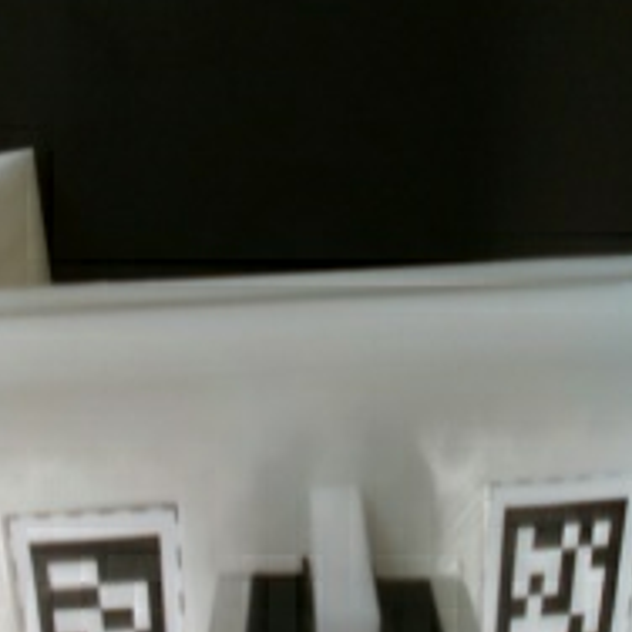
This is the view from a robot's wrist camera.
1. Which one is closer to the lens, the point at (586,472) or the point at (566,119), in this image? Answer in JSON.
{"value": "point at (586,472)"}
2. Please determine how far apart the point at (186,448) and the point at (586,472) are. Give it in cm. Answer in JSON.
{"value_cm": 8.1}
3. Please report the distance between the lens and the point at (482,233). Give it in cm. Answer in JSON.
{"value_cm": 13.8}
